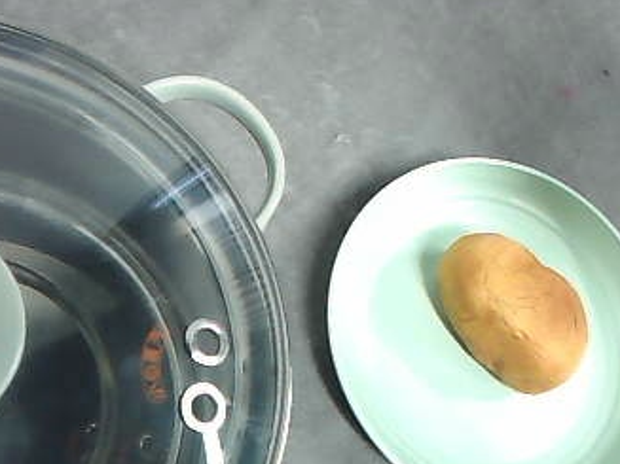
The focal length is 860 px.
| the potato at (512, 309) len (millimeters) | 95 |
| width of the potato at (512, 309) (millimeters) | 62 |
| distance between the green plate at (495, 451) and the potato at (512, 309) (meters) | 0.08 |
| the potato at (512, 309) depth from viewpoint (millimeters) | 453 |
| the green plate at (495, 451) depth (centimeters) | 48 |
